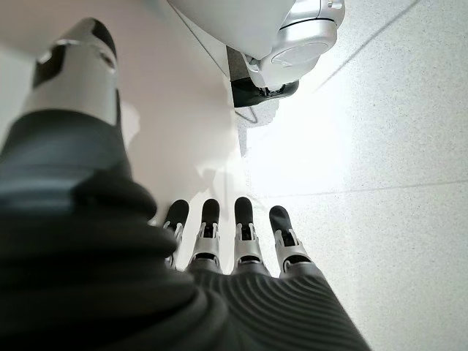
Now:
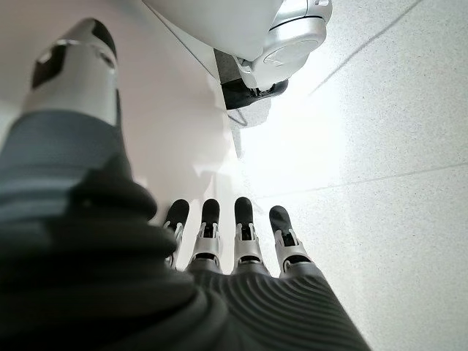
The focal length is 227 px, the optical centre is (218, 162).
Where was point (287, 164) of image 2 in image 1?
[291, 166]
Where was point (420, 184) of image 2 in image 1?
[424, 197]
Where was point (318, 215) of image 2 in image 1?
[318, 220]
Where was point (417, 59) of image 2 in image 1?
[432, 70]
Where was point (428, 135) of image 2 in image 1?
[437, 148]
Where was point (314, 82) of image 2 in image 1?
[325, 86]
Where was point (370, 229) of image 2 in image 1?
[369, 238]
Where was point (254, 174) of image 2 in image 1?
[257, 174]
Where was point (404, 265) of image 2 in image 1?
[400, 277]
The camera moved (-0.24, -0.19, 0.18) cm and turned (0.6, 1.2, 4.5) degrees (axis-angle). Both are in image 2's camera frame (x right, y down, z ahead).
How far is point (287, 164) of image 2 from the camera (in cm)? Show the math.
Match in image 1: (291, 166)
Lens distortion: small
Without the rotation = (291, 166) rotated by (-0.6, -1.2, -4.5) degrees = (286, 163)
Disparity in x = 286 - 287 = -1 px, too small to triangulate
Estimated depth ≈ 58.7 cm
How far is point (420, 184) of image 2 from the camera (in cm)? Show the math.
Match in image 1: (424, 197)
Lens distortion: too large to triangulate
Estimated depth ≈ 53.9 cm
